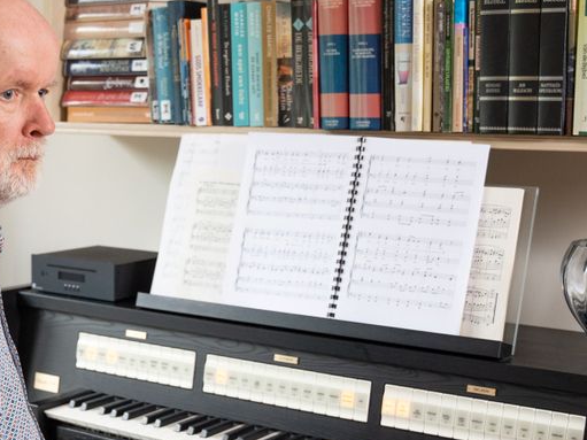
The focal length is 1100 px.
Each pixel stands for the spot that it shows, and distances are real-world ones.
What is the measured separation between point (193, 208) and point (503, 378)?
763 mm

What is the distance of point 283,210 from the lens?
216 cm

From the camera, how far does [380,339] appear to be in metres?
1.97

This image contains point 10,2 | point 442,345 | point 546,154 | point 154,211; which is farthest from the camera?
point 154,211

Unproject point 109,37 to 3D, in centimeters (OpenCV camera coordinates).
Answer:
(-42, -41, 251)

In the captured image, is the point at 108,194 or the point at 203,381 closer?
the point at 203,381

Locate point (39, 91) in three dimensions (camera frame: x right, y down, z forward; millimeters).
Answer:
(-331, -168, 1437)

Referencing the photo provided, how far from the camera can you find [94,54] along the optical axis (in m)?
2.52

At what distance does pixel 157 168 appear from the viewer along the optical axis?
9.12 feet

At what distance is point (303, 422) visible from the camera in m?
2.08

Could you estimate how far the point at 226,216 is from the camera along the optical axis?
2244 millimetres

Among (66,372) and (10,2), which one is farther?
(66,372)

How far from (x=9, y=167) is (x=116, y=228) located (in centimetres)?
143

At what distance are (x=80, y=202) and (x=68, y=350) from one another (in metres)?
0.61

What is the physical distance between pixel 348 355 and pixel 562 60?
0.64m

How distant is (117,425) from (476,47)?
1.00 metres

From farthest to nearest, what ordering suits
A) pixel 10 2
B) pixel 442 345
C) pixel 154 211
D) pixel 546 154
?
pixel 154 211, pixel 546 154, pixel 442 345, pixel 10 2

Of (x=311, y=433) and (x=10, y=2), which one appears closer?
(x=10, y=2)

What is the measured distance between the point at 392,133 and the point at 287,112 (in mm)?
241

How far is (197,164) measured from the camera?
2.33m

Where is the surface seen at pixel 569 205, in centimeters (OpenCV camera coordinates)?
(56, -3, 225)

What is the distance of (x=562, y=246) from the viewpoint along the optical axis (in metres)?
2.27

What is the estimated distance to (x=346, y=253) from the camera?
2.06 metres
